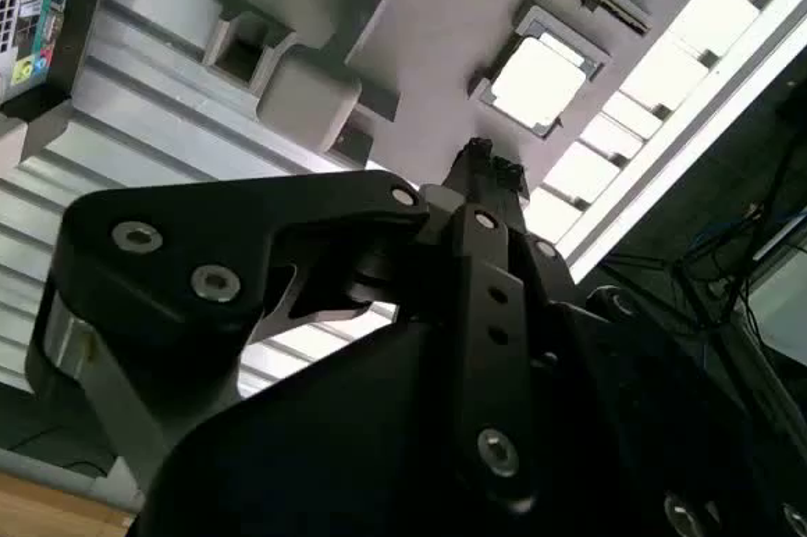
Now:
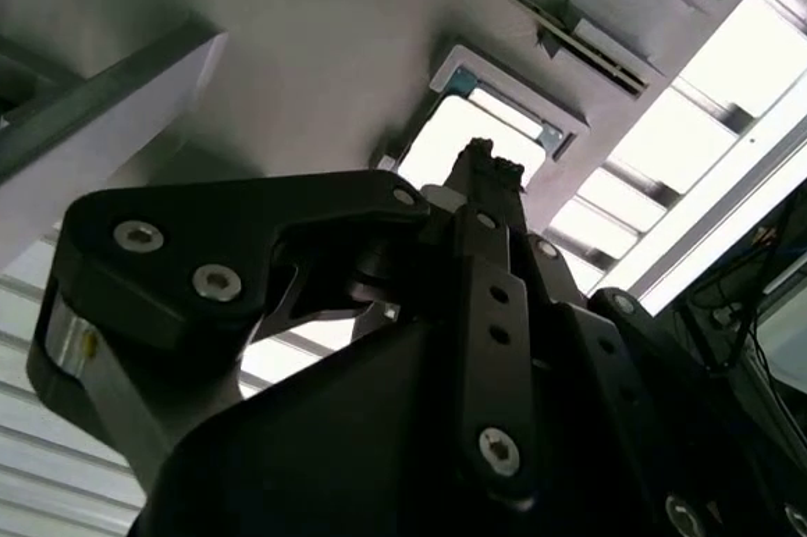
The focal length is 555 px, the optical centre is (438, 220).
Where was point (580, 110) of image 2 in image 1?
[607, 48]
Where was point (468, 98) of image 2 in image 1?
[539, 39]
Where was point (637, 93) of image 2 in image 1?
[644, 34]
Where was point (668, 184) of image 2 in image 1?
[663, 104]
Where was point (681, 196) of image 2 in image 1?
[671, 112]
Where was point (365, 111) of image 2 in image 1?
[469, 50]
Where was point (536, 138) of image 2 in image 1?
[579, 66]
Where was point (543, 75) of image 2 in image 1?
[585, 25]
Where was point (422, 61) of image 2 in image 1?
[508, 17]
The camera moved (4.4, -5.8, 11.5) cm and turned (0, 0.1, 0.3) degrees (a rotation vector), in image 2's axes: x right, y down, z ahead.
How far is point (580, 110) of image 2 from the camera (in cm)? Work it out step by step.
In image 1: (607, 48)
Lens distortion: small
Corrected for the turn = (607, 48) rotated by (0, -0.1, -0.3) degrees = (605, 47)
Shift in y = 47 - 110 = -63 px
Pixels from centre = 47 - 220 = -173 px
Depth = (focal length * move down - pixels from centre * move ahead) / shift = (555 * (-5.8) - (-173) * 11.5) / (-63) = (-3219 - (-1989.5)) / (-63) = -1229.5 / (-63) = 19.5 cm
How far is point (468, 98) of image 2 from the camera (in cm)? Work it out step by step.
In image 1: (539, 39)
Lens distortion: small
Corrected for the turn = (539, 39) rotated by (0, -0.1, -0.3) degrees = (537, 39)
Shift in x = 537 - 468 = 69 px
Pixels from centre = 537 - 438 = 99 px
Depth = (focal length * move right - pixels from centre * move ahead) / shift = (555 * 4.4 - 99 * 11.5) / 69 = (2442 - 1138.5) / 69 = 1303.5 / 69 = 18.9 cm
